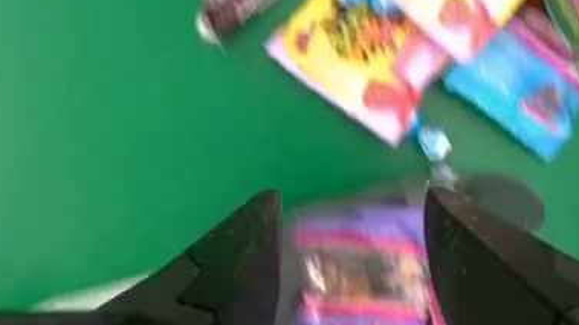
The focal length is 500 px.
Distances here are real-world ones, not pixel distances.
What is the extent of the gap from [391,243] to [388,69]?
0.09 meters

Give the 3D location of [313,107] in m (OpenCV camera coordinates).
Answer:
(0.013, -0.029, 0.263)

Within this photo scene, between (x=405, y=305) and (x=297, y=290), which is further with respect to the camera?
(x=297, y=290)

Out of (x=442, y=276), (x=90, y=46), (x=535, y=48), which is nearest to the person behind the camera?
(x=442, y=276)

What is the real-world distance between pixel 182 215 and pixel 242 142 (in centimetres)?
5.2

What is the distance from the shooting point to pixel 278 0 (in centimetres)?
25.7

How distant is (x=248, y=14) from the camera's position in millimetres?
254

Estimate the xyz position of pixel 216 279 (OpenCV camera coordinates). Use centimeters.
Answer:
(-1.0, 1.6, 6.7)

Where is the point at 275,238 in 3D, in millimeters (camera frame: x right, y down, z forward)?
(-2, 14, 90)

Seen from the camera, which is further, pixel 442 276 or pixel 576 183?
pixel 576 183

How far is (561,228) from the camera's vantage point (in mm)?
264

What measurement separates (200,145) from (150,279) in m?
0.20

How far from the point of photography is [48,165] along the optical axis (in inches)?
10.84

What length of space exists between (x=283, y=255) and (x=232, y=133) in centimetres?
7.1

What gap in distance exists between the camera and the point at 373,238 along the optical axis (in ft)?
0.82

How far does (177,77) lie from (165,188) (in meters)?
0.06

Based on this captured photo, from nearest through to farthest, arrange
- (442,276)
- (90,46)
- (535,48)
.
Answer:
(442,276), (535,48), (90,46)

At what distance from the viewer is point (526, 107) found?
0.25 metres

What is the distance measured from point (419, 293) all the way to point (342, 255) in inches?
1.64

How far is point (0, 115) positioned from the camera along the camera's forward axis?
0.897ft

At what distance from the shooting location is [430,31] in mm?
226

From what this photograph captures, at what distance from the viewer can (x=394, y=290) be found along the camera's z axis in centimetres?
24.8
